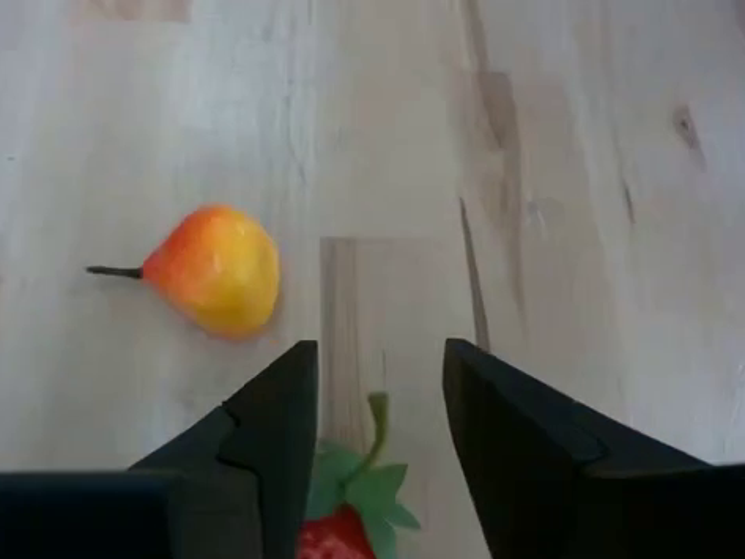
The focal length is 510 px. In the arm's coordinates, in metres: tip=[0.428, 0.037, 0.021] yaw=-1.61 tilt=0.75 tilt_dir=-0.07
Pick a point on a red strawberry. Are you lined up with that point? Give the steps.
Red strawberry: pixel (344, 534)
Where the gripper would land if it went straight down: (378, 391)
Offset right in the image ≈ -0.010 m
Offset up in the image ≈ -0.031 m
Image right, in the arm's axes = (cos(yaw), sin(yaw)) = (cos(-1.61), sin(-1.61)) = (-0.039, -0.999)
Image up, in the arm's axes = (-sin(yaw), cos(yaw)) = (0.999, -0.039)
Move = offset right × image right + offset up × image up = -0.010 × (-0.039, -0.999) + (-0.031) × (0.999, -0.039) = (-0.031, 0.011) m
New position = tip + move = (0.428, 0.037) + (-0.031, 0.011) = (0.397, 0.048) m
Length of the move = √((-0.031)² + 0.011²) = 0.033 m
Lined up (within 0.02 m)? 0.033 ≥ 0.02, so no
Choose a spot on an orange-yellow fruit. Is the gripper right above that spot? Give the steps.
Orange-yellow fruit: pixel (216, 271)
Where the gripper would land if it went straight down: (378, 391)
Offset right in the image ≈ -0.039 m
Offset up in the image ≈ 0.021 m
Image right, in the arm's axes = (cos(yaw), sin(yaw)) = (cos(-1.61), sin(-1.61)) = (-0.039, -0.999)
Image up, in the arm's axes = (-sin(yaw), cos(yaw)) = (0.999, -0.039)
Move = offset right × image right + offset up × image up = -0.039 × (-0.039, -0.999) + 0.021 × (0.999, -0.039) = (0.023, 0.038) m
New position = tip + move = (0.428, 0.037) + (0.023, 0.038) = (0.451, 0.075) m
Length of the move = √(0.023² + 0.038²) = 0.044 m
Lined up (within 0.02 m)? 0.044 ≥ 0.02, so no
